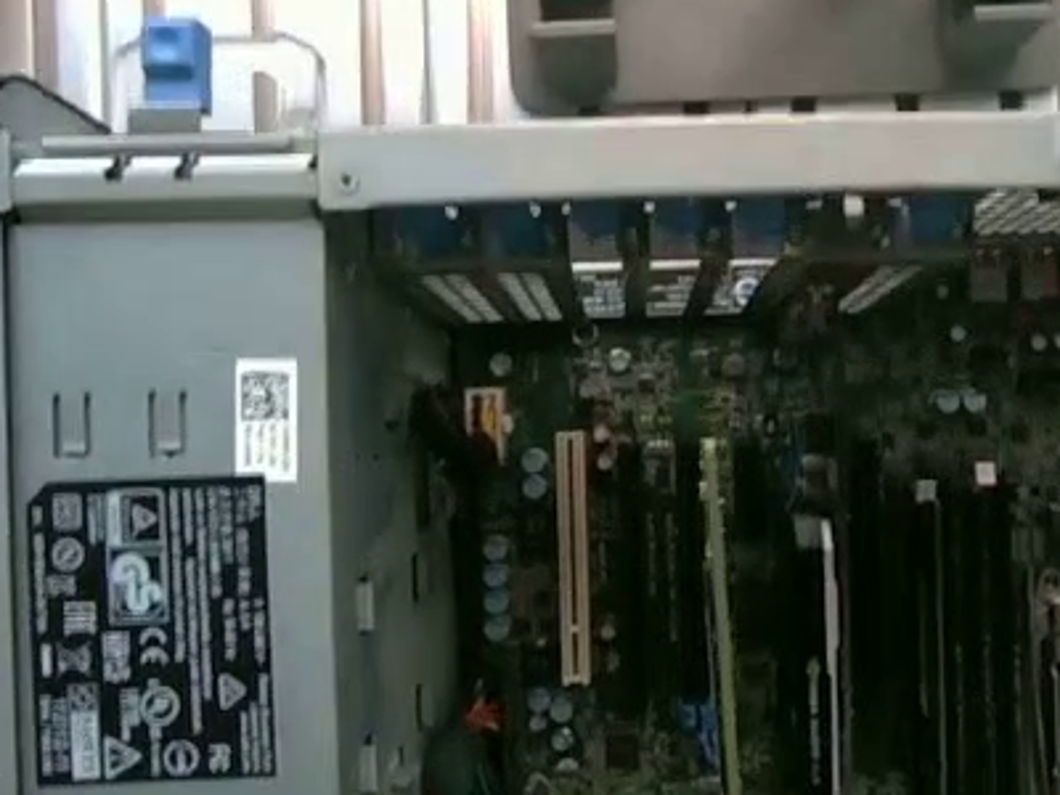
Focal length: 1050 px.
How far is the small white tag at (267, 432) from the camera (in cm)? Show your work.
Physical span ~ 2.5 cm
Opposite edges: (267, 359), (267, 478)
Span in the image = 478 - 359 = 119 px
Distance = focal length * physical span / span in the image = 1050 * 2.5 / 119 = 22.1 cm
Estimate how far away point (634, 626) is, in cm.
36.8
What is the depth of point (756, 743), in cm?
36.9
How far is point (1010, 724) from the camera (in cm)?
37.2
